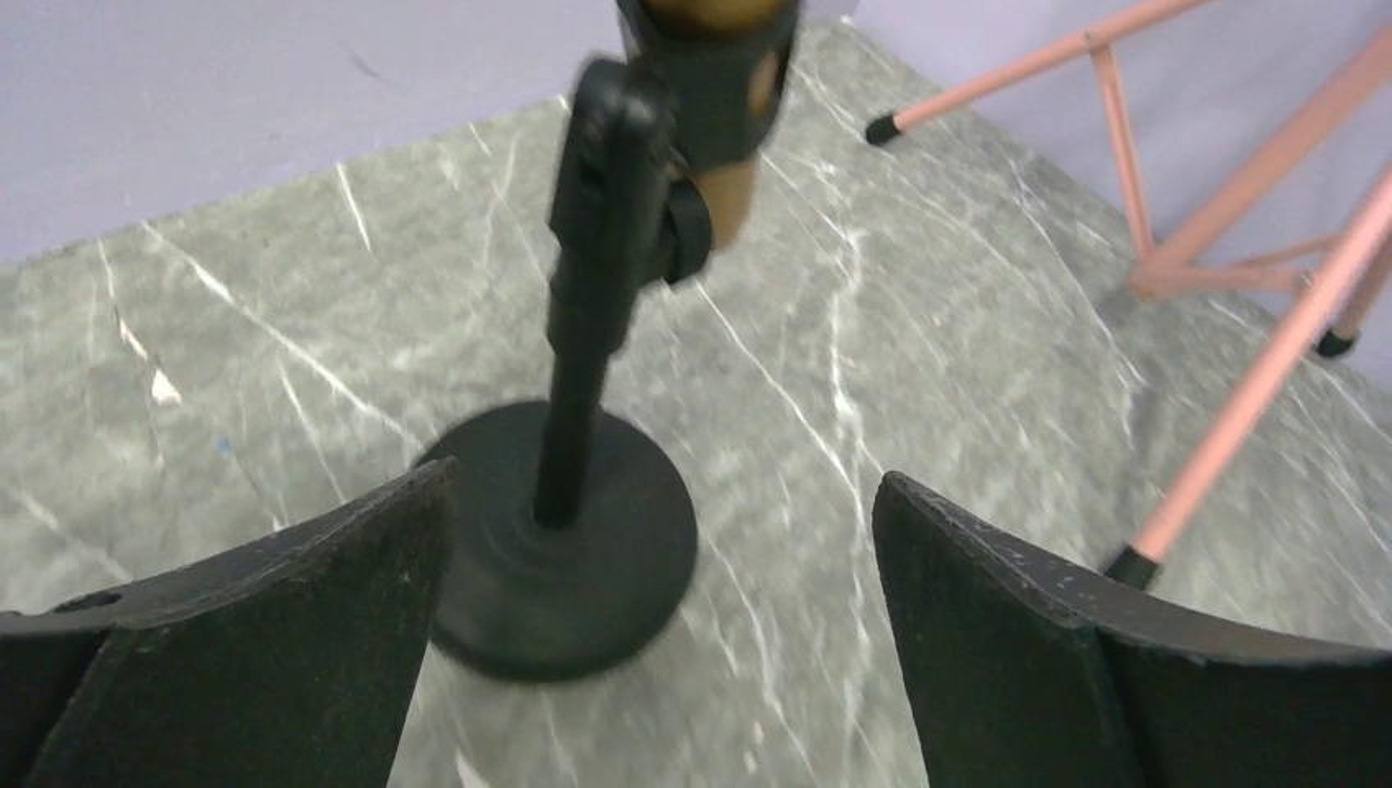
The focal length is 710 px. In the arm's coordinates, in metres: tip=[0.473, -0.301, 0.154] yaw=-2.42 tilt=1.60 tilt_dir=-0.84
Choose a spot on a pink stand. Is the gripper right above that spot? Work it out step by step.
Pink stand: pixel (1355, 270)
Going straight down, the gripper lands at: (588, 688)
Error right in the picture ≈ 0.274 m
Error up in the picture ≈ 0.141 m
Picture right, in the arm's axes = (cos(yaw), sin(yaw)) = (cos(-2.42), sin(-2.42)) = (-0.751, -0.661)
Picture up, in the arm's axes = (-sin(yaw), cos(yaw)) = (0.661, -0.751)
Move = error right * picture right + error up * picture up = 0.274 * (-0.751, -0.661) + 0.141 * (0.661, -0.751) = (-0.113, -0.287) m
Target = tip + move = (0.473, -0.301) + (-0.113, -0.287) = (0.360, -0.588) m
Distance to move = sqrt((-0.113)^2 + (-0.287)^2) = 0.308 m
Lined up (within 0.02 m)? 0.308 >= 0.02, so no
